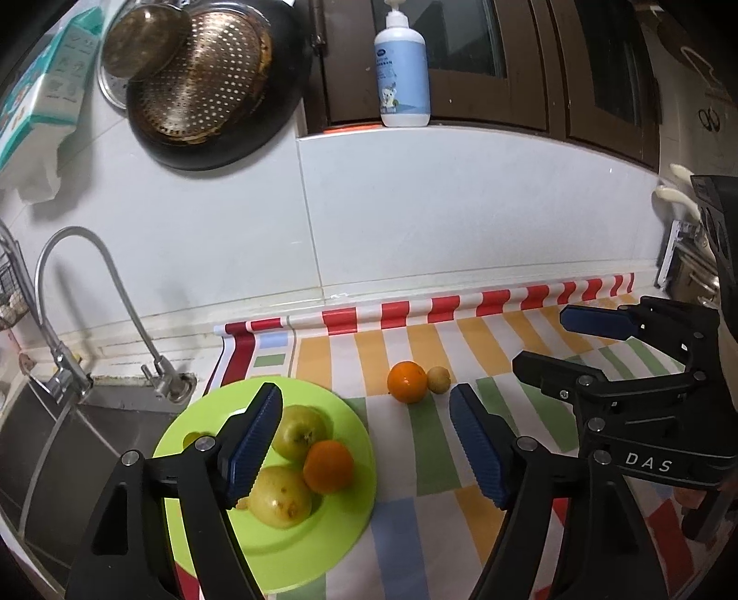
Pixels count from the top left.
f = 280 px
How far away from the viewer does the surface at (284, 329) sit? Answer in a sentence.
It's roughly 14.5 inches from the lens.

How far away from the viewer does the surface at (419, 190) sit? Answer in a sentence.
It's 12.0 inches away.

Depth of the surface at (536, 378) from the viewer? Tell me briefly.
About 4.8 inches from the camera.

